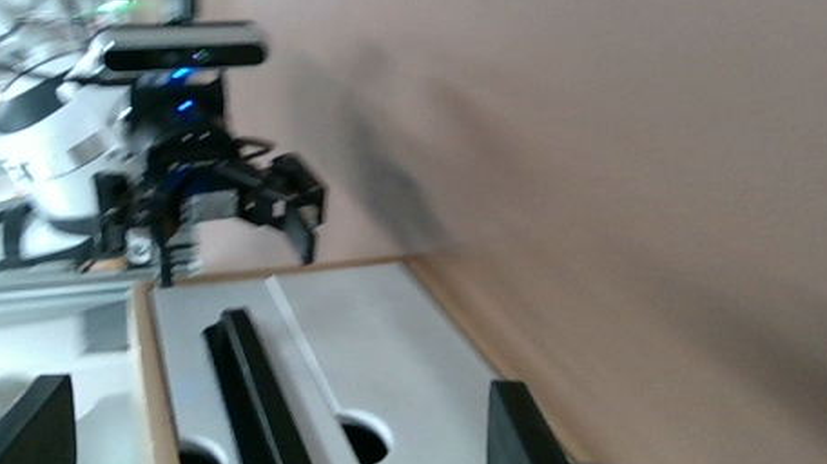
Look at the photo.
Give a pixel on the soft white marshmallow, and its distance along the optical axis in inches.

Soft white marshmallow not found.

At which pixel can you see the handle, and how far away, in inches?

column 258, row 419, 13.1 inches

